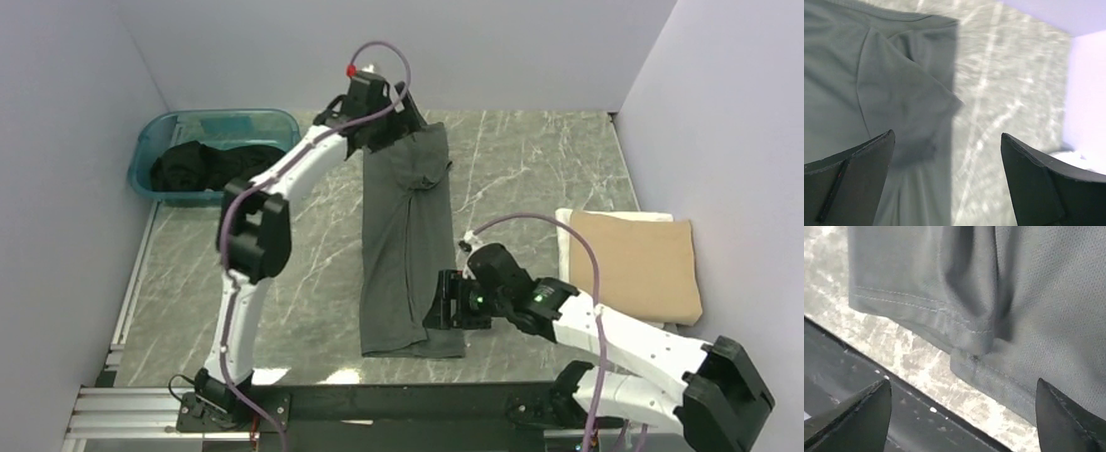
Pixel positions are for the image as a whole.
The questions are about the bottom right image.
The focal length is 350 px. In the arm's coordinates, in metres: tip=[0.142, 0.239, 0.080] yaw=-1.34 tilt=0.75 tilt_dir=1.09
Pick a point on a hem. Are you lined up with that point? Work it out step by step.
Hem: pixel (986, 347)
Spot straight below the gripper: (1038, 337)
Error right in the picture ~ -0.033 m
Error up in the picture ~ -0.013 m
Picture right, in the arm's axes = (cos(yaw), sin(yaw)) = (cos(-1.34), sin(-1.34)) = (0.229, -0.973)
Picture up, in the arm's axes = (-sin(yaw), cos(yaw)) = (0.973, 0.229)
Move = error right * picture right + error up * picture up = -0.033 * (0.229, -0.973) + (-0.013) * (0.973, 0.229) = (-0.020, 0.029) m
Goal = tip + move = (0.142, 0.239) + (-0.020, 0.029) = (0.122, 0.268) m
Distance to move = sqrt((-0.020)**2 + 0.029**2) = 0.035 m
Lined up (within 0.02 m)? 0.035 >= 0.02, so no
